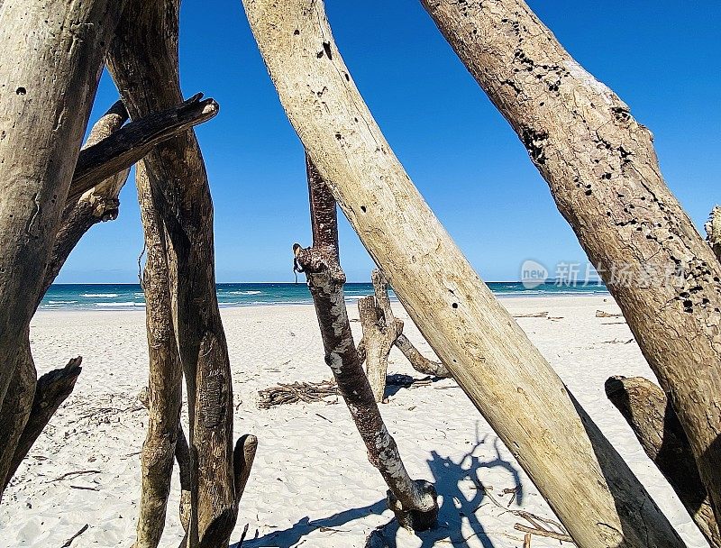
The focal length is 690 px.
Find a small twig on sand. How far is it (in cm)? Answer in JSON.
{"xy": [543, 533], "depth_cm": 400.3}
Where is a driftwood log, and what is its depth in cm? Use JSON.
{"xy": [350, 367], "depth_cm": 344.7}
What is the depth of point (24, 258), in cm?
215.5
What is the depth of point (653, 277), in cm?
203.5
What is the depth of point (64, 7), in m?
2.22
